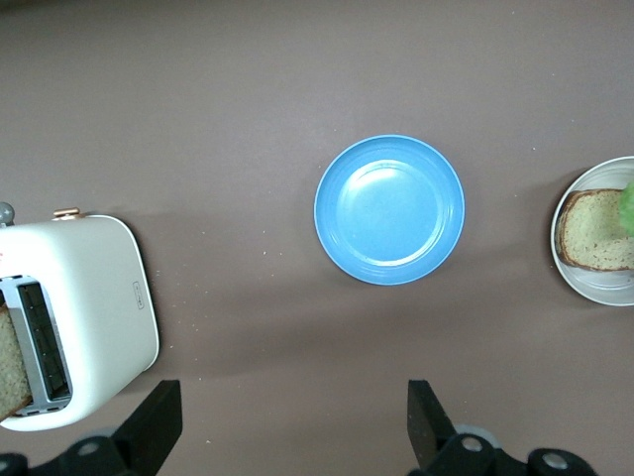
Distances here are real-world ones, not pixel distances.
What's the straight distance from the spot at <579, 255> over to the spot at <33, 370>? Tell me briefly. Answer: Estimated: 26.4 inches.
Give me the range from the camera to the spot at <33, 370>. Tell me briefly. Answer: Its depth is about 16.0 inches.
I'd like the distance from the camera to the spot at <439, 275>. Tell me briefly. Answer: Roughly 21.4 inches from the viewpoint.
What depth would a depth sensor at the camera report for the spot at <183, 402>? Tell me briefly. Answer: It's 22.6 inches away.
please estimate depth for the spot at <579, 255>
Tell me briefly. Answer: Estimated at 20.0 inches.
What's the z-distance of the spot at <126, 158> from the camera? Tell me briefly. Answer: 21.2 inches, roughly.
